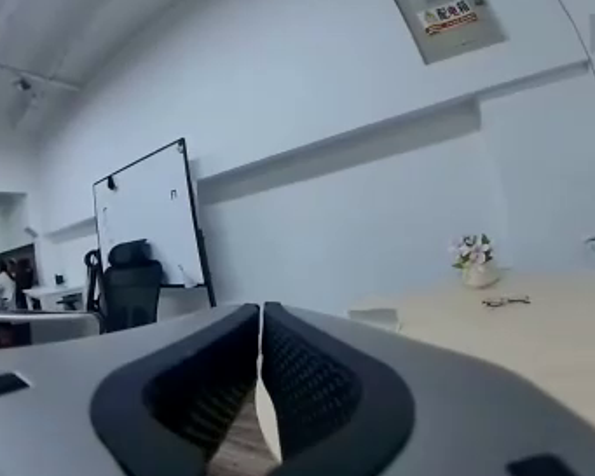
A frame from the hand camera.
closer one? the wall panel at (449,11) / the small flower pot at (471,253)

small flower pot

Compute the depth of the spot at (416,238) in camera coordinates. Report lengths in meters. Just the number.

1.30

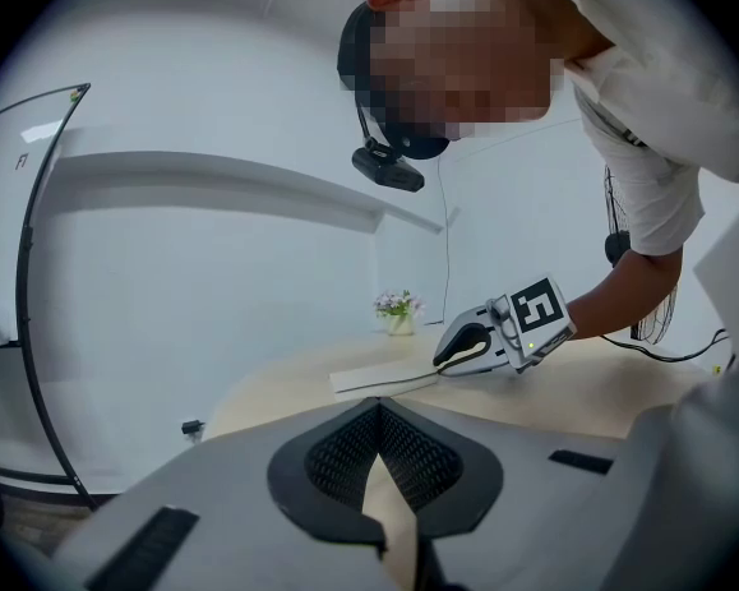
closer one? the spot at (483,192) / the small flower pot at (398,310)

small flower pot at (398,310)

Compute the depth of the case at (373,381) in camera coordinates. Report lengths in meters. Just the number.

0.26

